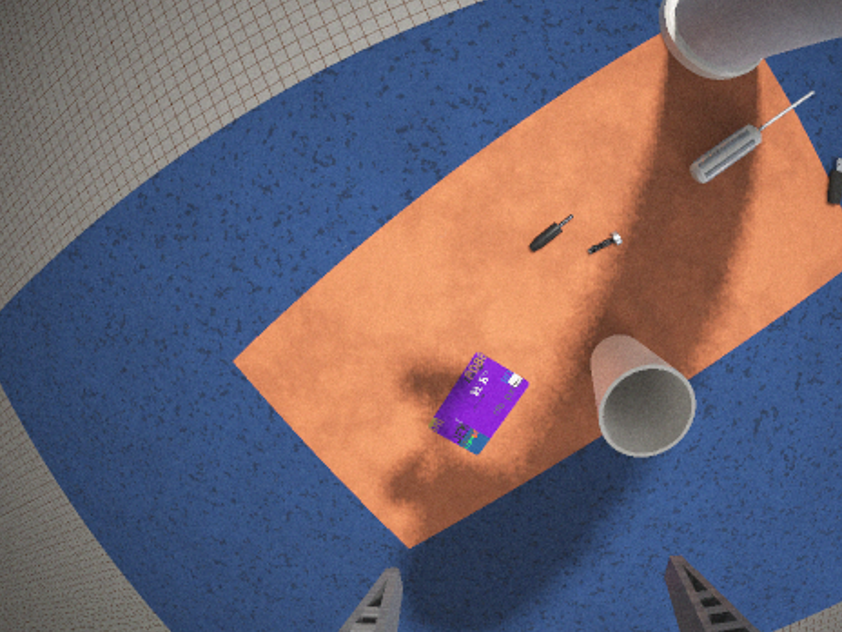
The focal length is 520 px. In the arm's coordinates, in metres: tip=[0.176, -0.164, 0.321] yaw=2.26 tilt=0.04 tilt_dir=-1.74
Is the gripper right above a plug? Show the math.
Plug: pixel (548, 235)
Going straight down, the gripper lands at: (510, 294)
Offset right in the image ≈ 0.031 m
Offset up in the image ≈ 0.049 m
Image right, in the arm's axes = (cos(yaw), sin(yaw)) = (cos(2.26), sin(2.26)) = (-0.636, 0.772)
Image up, in the arm's axes = (-sin(yaw), cos(yaw)) = (-0.772, -0.636)
Move = offset right × image right + offset up × image up = 0.031 × (-0.636, 0.772) + 0.049 × (-0.772, -0.636) = (-0.058, -0.007) m
Target = tip + move = (0.176, -0.164) + (-0.058, -0.007) = (0.118, -0.171) m
Distance to move = √((-0.058)² + (-0.007)²) = 0.058 m
Lined up (within 0.02 m)? 0.058 ≥ 0.02, so no
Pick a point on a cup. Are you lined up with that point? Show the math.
Cup: pixel (641, 398)
Going straight down, the gripper lands at: (510, 294)
Offset right in the image ≈ 0.106 m
Offset up in the image ≈ -0.081 m
Image right, in the arm's axes = (cos(yaw), sin(yaw)) = (cos(2.26), sin(2.26)) = (-0.636, 0.772)
Image up, in the arm's axes = (-sin(yaw), cos(yaw)) = (-0.772, -0.636)
Move = offset right × image right + offset up × image up = 0.106 × (-0.636, 0.772) + (-0.081) × (-0.772, -0.636) = (-0.005, 0.133) m
Target = tip + move = (0.176, -0.164) + (-0.005, 0.133) = (0.171, -0.031) m
Distance to move = √((-0.005)² + 0.133²) = 0.133 m
Lined up (within 0.02 m)? 0.133 ≥ 0.02, so no
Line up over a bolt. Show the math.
Bolt: pixel (607, 242)
Going straight down, the gripper lands at: (510, 294)
Offset right in the image ≈ 0.077 m
Offset up in the image ≈ 0.043 m
Image right, in the arm's axes = (cos(yaw), sin(yaw)) = (cos(2.26), sin(2.26)) = (-0.636, 0.772)
Image up, in the arm's axes = (-sin(yaw), cos(yaw)) = (-0.772, -0.636)
Move = offset right × image right + offset up × image up = 0.077 × (-0.636, 0.772) + 0.043 × (-0.772, -0.636) = (-0.082, 0.032) m
Target = tip + move = (0.176, -0.164) + (-0.082, 0.032) = (0.094, -0.132) m
Distance to move = √((-0.082)² + 0.032²) = 0.088 m
Lined up already (within 0.02 m)? 0.088 ≥ 0.02, so no
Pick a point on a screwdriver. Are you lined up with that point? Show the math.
Screwdriver: pixel (732, 149)
Going straight down, the gripper lands at: (510, 294)
Offset right in the image ≈ 0.179 m
Offset up in the image ≈ 0.122 m
Image right, in the arm's axes = (cos(yaw), sin(yaw)) = (cos(2.26), sin(2.26)) = (-0.636, 0.772)
Image up, in the arm's axes = (-sin(yaw), cos(yaw)) = (-0.772, -0.636)
Move = offset right × image right + offset up × image up = 0.179 × (-0.636, 0.772) + 0.122 × (-0.772, -0.636) = (-0.208, 0.061) m
Target = tip + move = (0.176, -0.164) + (-0.208, 0.061) = (-0.032, -0.103) m
Distance to move = √((-0.208)² + 0.061²) = 0.217 m
Lined up (within 0.02 m)? 0.217 ≥ 0.02, so no
